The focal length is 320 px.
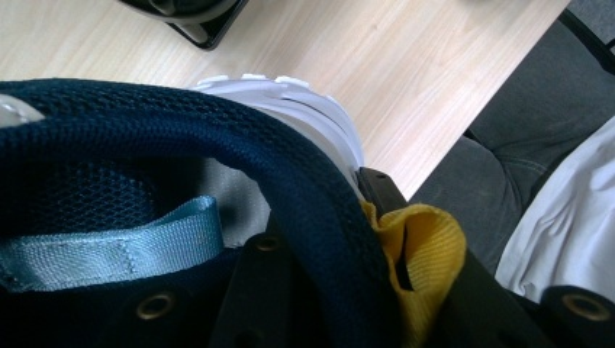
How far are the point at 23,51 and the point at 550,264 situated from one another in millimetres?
642

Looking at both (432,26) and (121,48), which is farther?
(432,26)

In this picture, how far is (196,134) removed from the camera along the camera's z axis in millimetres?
69

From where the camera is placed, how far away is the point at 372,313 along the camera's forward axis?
6.5 centimetres

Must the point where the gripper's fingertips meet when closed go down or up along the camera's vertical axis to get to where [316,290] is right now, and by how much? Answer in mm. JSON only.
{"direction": "down", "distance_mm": 18}

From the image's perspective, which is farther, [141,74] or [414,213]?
[141,74]

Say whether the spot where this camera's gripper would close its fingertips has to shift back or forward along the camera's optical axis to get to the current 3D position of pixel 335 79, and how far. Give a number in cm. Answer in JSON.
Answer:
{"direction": "forward", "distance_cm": 21.5}

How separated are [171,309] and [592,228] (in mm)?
508

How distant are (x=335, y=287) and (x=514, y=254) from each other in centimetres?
48.0

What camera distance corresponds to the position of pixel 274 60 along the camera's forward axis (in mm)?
317

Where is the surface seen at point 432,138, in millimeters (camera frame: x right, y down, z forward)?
(140, -40, 352)

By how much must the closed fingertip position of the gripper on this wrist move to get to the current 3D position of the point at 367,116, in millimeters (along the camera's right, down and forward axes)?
(55, -69, 226)

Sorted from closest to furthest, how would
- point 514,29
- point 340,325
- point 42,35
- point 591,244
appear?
point 340,325 → point 42,35 → point 514,29 → point 591,244

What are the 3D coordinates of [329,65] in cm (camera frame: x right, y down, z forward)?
(2.3, -11.2, 32.5)

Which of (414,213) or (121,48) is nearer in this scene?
(414,213)

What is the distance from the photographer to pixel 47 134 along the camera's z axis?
0.063 meters

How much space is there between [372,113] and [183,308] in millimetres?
310

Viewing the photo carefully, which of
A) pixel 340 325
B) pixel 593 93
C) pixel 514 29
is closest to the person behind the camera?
pixel 340 325

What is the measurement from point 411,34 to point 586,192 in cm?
30.2

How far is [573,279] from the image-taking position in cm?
40.4

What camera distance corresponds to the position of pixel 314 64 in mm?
323

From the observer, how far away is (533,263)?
1.399ft

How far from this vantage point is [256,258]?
69 mm

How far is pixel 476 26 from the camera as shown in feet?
1.085

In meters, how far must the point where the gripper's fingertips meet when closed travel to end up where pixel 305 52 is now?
0.244

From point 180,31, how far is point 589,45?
0.630 m

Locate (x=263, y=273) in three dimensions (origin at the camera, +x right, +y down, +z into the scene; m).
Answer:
(-0.009, 0.020, 0.065)
